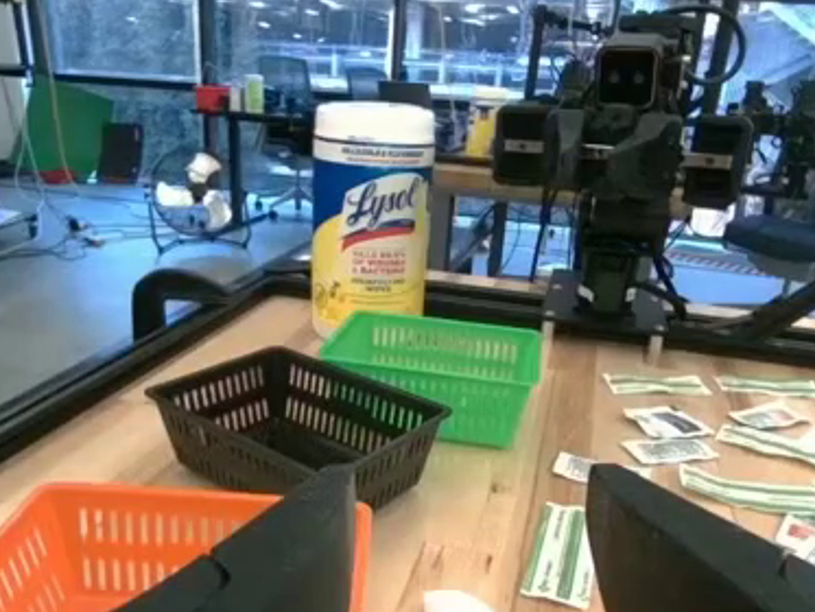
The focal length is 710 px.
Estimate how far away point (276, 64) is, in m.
4.25
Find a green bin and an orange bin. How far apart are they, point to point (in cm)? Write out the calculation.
Green bin: at (490, 381), depth ≈ 47.8 cm
Orange bin: at (92, 543), depth ≈ 33.1 cm
Gap in the image plane ≈ 21.6 cm
Depth gap = 47.8 − 33.1 = 14.7 cm
Total distance = √(gap in the image plane² + depth gap²) = √(21.6² + 14.7²) = 26.1 cm
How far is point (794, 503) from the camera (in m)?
0.46
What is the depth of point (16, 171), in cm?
476.9
